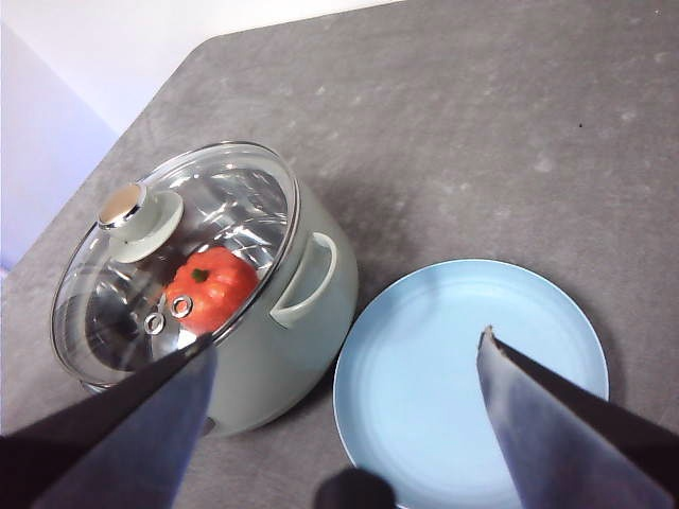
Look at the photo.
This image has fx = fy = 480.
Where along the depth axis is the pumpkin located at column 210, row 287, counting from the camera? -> The camera is 39.6 cm from the pumpkin located at column 210, row 287.
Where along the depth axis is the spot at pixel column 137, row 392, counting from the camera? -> The camera is 7.6 cm from the spot at pixel column 137, row 392.
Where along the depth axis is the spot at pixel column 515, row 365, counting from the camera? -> The camera is 9.2 cm from the spot at pixel column 515, row 365.
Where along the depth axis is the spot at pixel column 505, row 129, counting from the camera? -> The camera is 50.3 cm from the spot at pixel column 505, row 129.
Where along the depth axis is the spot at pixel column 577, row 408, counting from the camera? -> The camera is 7.3 cm from the spot at pixel column 577, row 408.
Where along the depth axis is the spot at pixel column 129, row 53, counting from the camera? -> The camera is 116.1 cm from the spot at pixel column 129, row 53.
